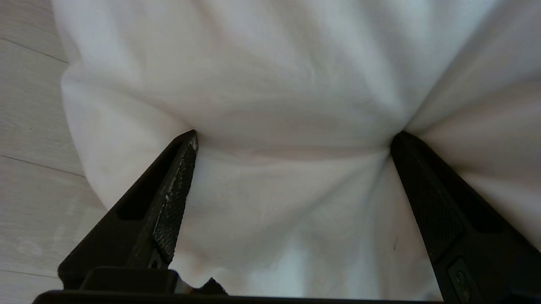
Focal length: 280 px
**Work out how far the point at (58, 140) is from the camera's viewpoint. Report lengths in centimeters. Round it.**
50cm

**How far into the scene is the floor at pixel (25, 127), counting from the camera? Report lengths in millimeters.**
485mm

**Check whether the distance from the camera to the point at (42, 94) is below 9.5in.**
no

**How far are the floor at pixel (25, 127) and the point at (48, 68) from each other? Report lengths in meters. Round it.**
0.11m

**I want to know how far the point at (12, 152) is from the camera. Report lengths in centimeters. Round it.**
49cm

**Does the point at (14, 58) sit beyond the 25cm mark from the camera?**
yes

